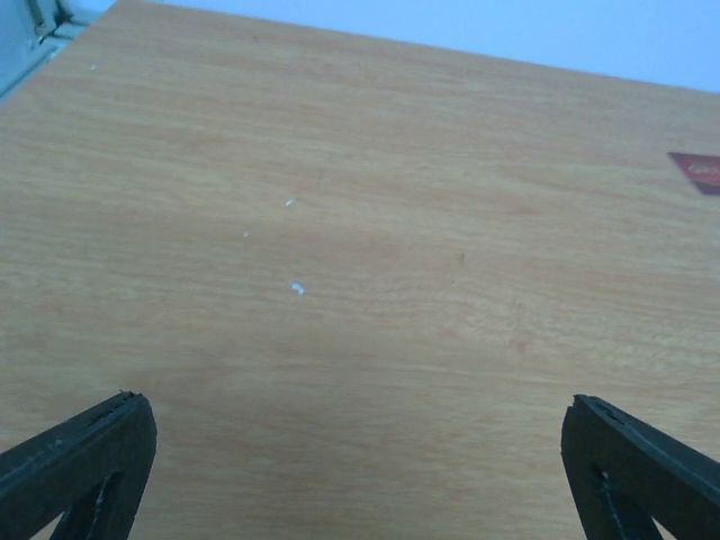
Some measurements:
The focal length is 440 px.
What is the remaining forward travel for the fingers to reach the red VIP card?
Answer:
Looks like 27.2 cm.
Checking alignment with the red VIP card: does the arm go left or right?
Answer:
Right, no doubt.
